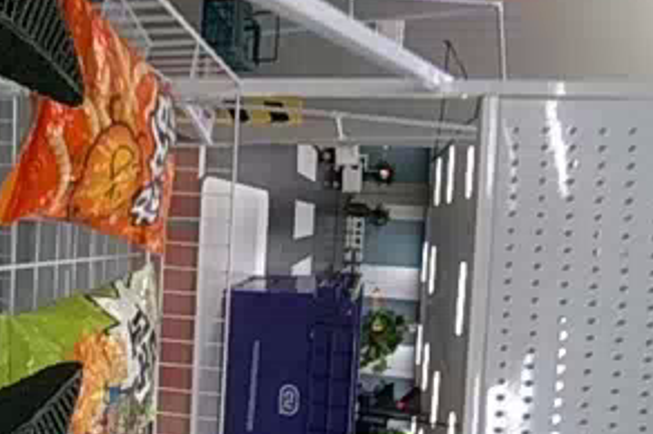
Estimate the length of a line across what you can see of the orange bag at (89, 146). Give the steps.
Physical span ≈ 13.9 cm
Opposite edges: (76, 220), (111, 24)
Span in the image = √((111 − 76)² + (220 − 24)²) = 199 px
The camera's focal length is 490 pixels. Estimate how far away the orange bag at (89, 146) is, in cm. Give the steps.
Distance from the camera = focal length × physical span ÷ span in the image = 490 × 13.9 ÷ 199 = 34.2 cm
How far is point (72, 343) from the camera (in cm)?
34.1
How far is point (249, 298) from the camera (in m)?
1.185
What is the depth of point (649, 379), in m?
0.434
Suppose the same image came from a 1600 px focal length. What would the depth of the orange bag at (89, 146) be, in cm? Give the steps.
Distance from the camera = focal length × physical span ÷ span in the image = 1600 × 13.9 ÷ 199 = 111.8 cm
